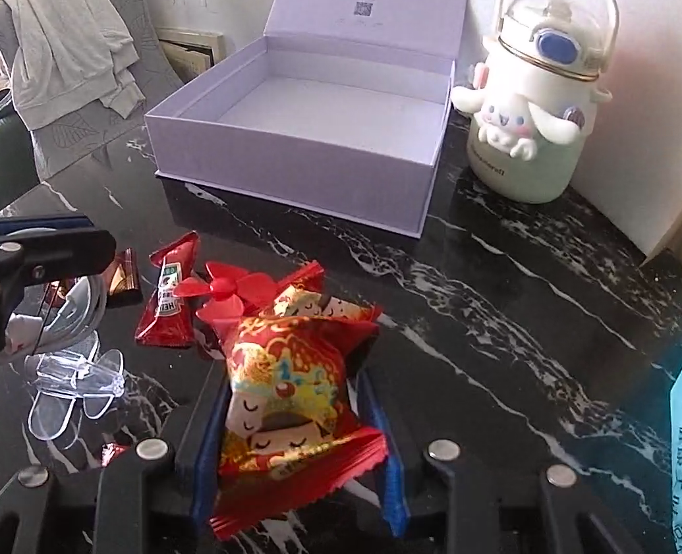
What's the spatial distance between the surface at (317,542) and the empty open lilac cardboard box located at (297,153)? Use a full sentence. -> Measured point to point, the surface at (317,542) and the empty open lilac cardboard box located at (297,153) are 229 millimetres apart.
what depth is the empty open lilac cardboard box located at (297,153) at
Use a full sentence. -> The depth of the empty open lilac cardboard box located at (297,153) is 260 millimetres.
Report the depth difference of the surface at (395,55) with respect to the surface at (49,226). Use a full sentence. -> How much farther the surface at (395,55) is than the surface at (49,226) from the camera: 264 millimetres.
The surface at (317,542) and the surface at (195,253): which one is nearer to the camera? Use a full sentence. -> Between the surface at (195,253) and the surface at (317,542), the nearer to the camera turns out to be the surface at (317,542).
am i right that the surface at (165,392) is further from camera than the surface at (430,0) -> Nope
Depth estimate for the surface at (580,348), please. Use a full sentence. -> Looking through the camera, the surface at (580,348) is about 226 millimetres away.
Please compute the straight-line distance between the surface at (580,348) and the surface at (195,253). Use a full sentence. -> Going straight from the surface at (580,348) to the surface at (195,253) covers 254 millimetres.
